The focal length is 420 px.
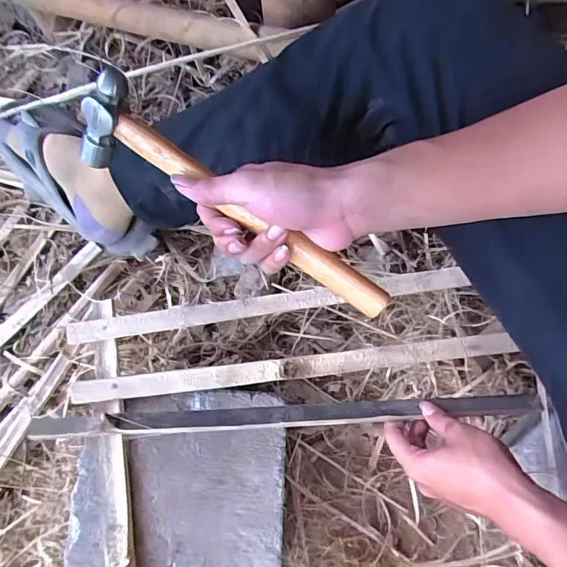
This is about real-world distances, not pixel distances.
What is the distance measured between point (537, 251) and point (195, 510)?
40.0 cm

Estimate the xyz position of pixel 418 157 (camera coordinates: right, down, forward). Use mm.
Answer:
(91, -85, 283)

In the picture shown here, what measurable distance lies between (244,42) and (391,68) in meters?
0.220

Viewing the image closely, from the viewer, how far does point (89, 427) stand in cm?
41.0

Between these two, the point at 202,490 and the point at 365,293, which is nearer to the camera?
the point at 365,293

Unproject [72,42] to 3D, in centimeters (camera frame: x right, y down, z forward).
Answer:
(-36.8, -42.2, 73.7)

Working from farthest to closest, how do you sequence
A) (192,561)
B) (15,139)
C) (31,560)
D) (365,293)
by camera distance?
(15,139), (31,560), (192,561), (365,293)

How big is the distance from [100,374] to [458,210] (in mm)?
374

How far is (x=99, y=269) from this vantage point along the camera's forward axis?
0.569m

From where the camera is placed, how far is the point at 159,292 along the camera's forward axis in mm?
561

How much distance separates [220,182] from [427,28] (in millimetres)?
213

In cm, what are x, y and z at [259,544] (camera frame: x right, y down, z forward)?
(-2.4, 25.9, 41.8)

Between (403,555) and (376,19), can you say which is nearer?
(376,19)

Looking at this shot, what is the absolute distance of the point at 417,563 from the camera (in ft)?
1.551

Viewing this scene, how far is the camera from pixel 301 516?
1.623 ft

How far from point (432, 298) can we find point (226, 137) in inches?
12.32

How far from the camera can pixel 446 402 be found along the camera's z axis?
0.433 meters

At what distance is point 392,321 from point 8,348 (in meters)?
0.492

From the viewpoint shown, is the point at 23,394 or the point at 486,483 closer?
the point at 486,483

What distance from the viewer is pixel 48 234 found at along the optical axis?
600mm

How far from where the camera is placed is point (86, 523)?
0.401m

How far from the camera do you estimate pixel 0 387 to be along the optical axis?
0.515 meters

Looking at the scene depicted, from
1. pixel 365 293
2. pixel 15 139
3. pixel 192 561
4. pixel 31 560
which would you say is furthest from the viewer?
pixel 15 139
